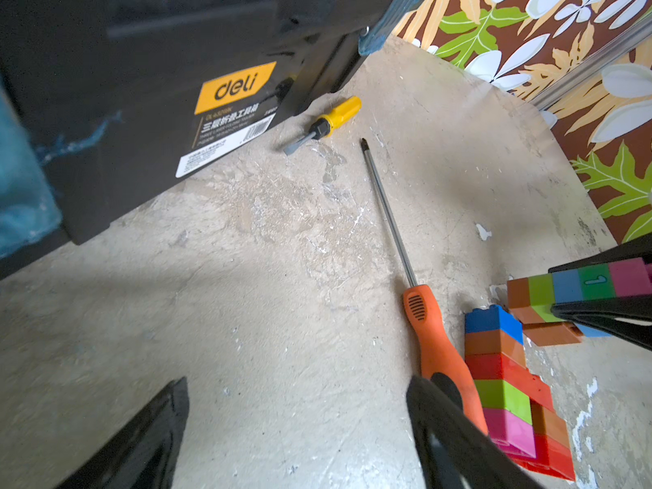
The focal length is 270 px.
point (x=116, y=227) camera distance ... 13.9 cm
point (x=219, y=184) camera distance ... 18.2 cm
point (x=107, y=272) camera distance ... 13.0 cm
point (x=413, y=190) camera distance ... 30.7 cm
